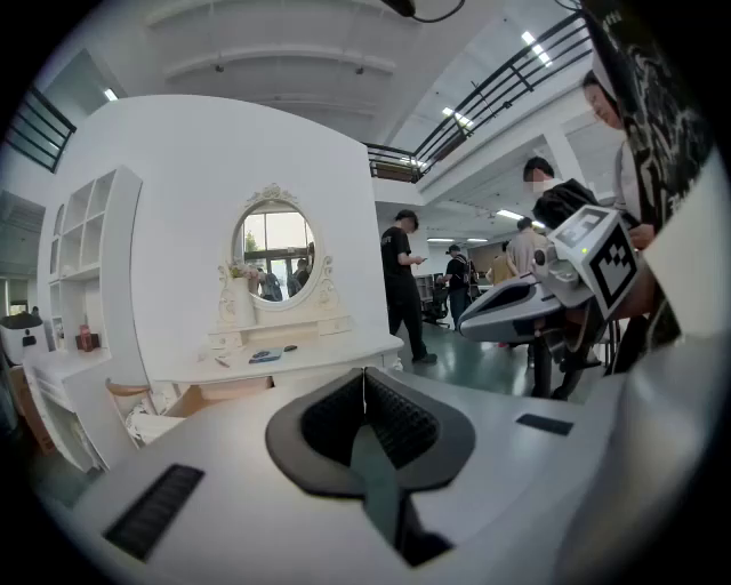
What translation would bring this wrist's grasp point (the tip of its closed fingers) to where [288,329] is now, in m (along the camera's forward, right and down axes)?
(0.756, -0.415, 0.164)

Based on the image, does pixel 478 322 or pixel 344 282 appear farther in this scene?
pixel 344 282

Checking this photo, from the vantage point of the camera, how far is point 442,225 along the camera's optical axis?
15.281 feet

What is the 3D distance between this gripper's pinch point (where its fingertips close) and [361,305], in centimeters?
93.9

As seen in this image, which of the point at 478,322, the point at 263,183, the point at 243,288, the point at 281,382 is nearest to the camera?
the point at 478,322

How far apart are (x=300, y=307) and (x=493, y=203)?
505.4 cm

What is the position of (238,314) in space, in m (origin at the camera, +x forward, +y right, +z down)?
(0.721, -0.611, 0.124)

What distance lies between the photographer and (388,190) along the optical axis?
2.956 m

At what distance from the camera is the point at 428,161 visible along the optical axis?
3168mm

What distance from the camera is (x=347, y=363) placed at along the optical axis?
572mm

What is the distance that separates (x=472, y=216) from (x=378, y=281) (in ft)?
14.702

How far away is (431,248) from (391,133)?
332.8cm

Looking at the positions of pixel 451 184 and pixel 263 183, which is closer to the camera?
pixel 263 183

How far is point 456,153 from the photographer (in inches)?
87.83

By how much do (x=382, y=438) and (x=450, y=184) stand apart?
3.600 metres

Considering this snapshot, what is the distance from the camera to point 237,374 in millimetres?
450

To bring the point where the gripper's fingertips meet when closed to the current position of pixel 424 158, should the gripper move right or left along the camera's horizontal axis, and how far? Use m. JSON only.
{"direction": "right", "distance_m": 1.379}

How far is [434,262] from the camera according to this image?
5.055 metres

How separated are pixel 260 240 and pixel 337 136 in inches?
36.53

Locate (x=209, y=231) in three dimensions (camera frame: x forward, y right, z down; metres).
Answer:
(0.742, -0.863, -0.323)

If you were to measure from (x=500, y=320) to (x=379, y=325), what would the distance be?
39.04 inches

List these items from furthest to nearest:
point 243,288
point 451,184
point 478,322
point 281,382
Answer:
point 451,184 > point 243,288 > point 281,382 > point 478,322

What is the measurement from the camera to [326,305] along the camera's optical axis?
37.39 inches

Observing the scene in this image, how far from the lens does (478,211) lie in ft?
12.691

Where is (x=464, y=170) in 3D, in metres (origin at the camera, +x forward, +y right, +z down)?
(2.309, 1.668, -1.984)

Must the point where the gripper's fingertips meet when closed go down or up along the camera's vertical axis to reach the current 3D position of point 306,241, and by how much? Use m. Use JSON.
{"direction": "up", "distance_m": 0.330}
